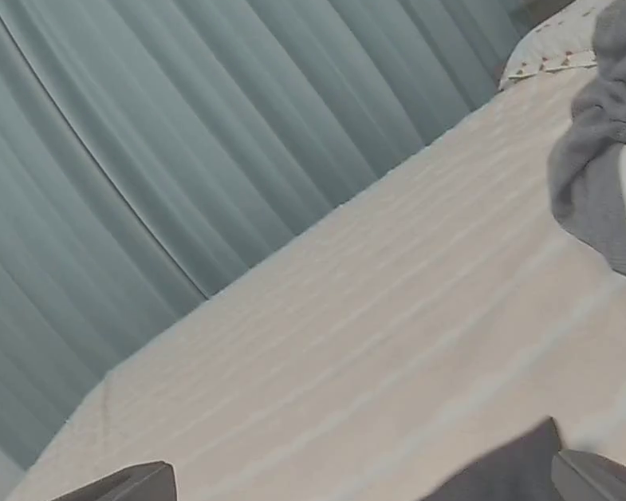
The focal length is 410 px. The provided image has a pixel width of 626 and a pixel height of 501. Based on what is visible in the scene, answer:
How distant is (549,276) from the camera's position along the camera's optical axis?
284 mm

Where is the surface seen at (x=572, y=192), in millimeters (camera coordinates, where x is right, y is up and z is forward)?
(203, 46, 286)

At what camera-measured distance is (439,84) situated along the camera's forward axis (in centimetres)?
133.6

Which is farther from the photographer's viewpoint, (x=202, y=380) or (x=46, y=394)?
(x=46, y=394)

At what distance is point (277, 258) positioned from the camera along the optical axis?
41.84 inches

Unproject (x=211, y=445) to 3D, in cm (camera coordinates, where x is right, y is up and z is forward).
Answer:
(-11.0, -20.5, 41.0)

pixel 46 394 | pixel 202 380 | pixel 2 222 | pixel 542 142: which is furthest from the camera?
pixel 46 394

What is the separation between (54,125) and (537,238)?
1.657 metres

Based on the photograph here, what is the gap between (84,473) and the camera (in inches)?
23.26

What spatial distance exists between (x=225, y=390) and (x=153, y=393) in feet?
0.983

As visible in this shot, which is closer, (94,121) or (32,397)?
(94,121)

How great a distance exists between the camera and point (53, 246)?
5.055 ft

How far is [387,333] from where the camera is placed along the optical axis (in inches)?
14.90

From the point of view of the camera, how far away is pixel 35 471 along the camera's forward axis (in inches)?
32.22

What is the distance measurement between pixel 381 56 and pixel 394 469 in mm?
1357

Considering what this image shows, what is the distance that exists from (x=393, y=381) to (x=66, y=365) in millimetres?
1874

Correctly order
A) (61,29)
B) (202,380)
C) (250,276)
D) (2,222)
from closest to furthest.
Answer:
1. (202,380)
2. (250,276)
3. (61,29)
4. (2,222)

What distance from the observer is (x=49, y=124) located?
1.404 m

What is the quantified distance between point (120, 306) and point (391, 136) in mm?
1242

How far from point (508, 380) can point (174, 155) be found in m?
1.411

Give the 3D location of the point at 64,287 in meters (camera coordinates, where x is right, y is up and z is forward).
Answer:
(-1.037, -0.149, 1.591)

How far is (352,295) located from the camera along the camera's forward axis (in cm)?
51.5

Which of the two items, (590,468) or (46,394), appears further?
(46,394)
